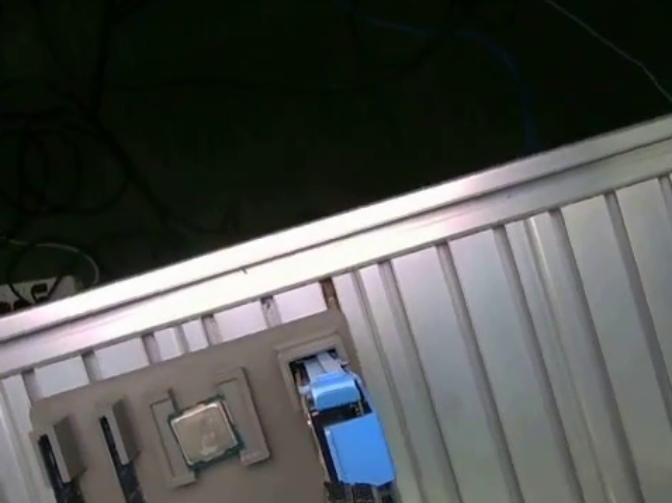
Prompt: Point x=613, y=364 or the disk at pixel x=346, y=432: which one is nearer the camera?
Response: The disk at pixel x=346, y=432

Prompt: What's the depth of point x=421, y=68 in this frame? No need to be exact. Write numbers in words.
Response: Forty-nine inches

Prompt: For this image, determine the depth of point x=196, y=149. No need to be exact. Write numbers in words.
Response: Forty-seven inches

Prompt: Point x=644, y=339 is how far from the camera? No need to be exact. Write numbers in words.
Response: Fifteen inches

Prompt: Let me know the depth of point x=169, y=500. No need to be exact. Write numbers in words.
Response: Thirteen inches

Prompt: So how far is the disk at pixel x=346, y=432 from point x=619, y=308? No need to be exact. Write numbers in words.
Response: Ten inches

